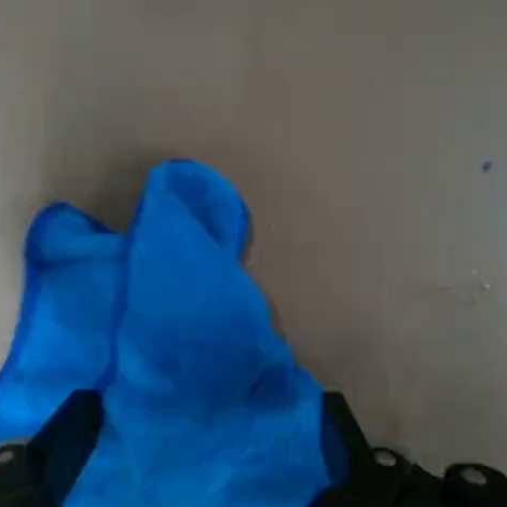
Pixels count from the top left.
Operator: The rag at x=178, y=356: left or right of the hand?
a) right
b) left
Robot: b)
